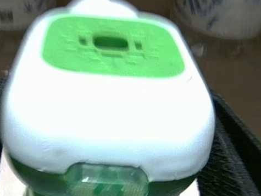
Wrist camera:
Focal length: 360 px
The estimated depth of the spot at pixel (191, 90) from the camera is 0.086 meters.
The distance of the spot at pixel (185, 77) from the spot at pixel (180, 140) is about 0.016 meters.
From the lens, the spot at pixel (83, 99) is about 0.077 meters away.
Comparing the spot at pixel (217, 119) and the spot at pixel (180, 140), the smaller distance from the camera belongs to the spot at pixel (180, 140).
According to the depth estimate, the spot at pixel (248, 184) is 0.083 meters from the camera.
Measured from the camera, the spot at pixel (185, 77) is 0.088 meters away.
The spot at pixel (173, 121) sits 0.081 meters from the camera.
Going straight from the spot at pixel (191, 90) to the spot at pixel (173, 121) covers 0.010 meters.
